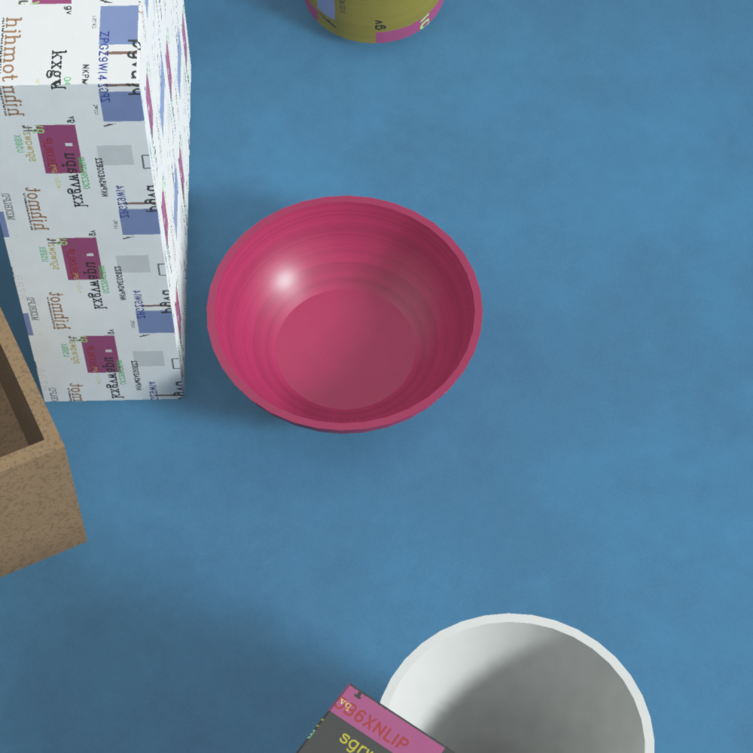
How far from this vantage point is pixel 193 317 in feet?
3.046

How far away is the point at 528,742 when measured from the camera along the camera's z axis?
82.0 centimetres

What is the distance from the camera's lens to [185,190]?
3.088 ft

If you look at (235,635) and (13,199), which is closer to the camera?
(13,199)

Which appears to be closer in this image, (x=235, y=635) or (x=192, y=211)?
(x=235, y=635)

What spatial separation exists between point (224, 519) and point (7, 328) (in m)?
0.113

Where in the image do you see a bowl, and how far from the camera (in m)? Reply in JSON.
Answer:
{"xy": [344, 314], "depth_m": 0.924}

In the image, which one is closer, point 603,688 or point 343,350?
point 603,688

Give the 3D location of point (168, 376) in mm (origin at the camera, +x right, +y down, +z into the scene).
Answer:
(-80, 0, 894)

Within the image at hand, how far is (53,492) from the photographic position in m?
0.837

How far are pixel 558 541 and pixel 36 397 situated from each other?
0.669 ft

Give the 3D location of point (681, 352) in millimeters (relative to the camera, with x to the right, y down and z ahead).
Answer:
(120, -9, 920)

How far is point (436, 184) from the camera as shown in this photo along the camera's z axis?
3.153 ft

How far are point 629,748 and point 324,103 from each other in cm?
34.1

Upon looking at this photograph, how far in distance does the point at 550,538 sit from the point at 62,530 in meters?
0.182

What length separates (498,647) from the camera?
775mm

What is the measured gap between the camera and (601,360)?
919 mm

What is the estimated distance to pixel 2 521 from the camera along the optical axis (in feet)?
2.748
